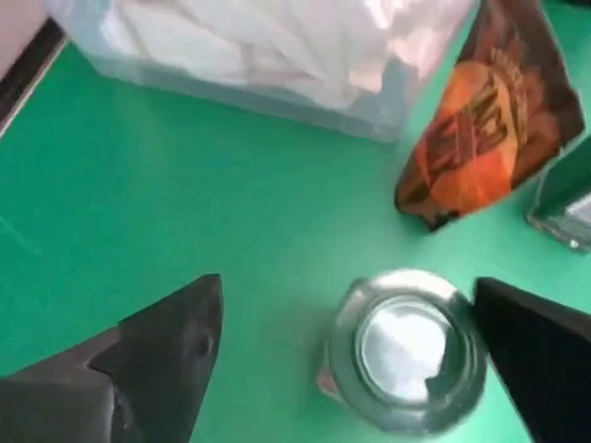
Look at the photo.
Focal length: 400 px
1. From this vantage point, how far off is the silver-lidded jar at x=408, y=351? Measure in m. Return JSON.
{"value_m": 0.101}
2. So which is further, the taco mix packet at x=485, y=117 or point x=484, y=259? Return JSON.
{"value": "point x=484, y=259"}
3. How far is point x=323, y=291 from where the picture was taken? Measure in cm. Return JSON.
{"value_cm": 22.1}
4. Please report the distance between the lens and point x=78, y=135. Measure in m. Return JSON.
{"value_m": 0.260}
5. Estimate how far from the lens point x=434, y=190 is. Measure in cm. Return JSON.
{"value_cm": 19.9}
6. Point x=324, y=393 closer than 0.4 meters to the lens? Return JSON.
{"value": true}
